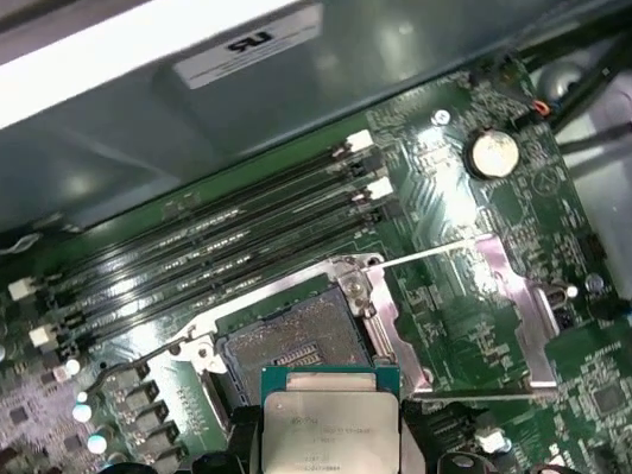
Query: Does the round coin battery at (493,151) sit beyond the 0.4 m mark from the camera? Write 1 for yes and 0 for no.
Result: 0
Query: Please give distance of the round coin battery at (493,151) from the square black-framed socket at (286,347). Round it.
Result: 0.12 m
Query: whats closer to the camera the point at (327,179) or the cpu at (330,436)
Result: the cpu at (330,436)
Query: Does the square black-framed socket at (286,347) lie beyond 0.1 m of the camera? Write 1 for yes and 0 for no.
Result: 1
